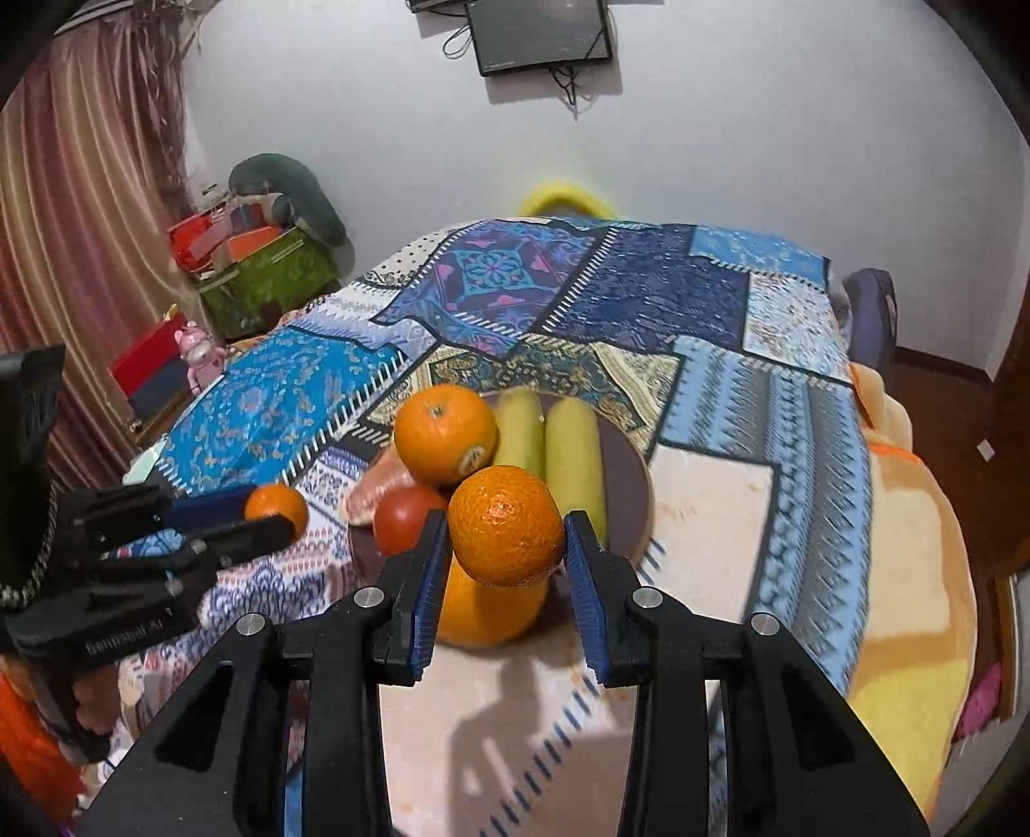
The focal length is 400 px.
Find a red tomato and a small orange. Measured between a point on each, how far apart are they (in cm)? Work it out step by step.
Red tomato: at (398, 518), depth ~ 20.8 cm
Small orange: at (502, 516), depth ~ 10.3 cm
Offset in the image plane ~ 6.2 cm
Depth offset = 20.8 - 10.3 = 10.5 cm
Straight-line distance = sqrt(offset in the image plane**2 + depth offset**2) = sqrt(6.2**2 + 10.5**2) = 12.2 cm
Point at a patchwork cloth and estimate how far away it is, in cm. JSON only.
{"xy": [702, 338], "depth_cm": 34.1}
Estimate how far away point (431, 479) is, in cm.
22.9
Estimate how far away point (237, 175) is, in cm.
113.8
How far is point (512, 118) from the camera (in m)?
0.960
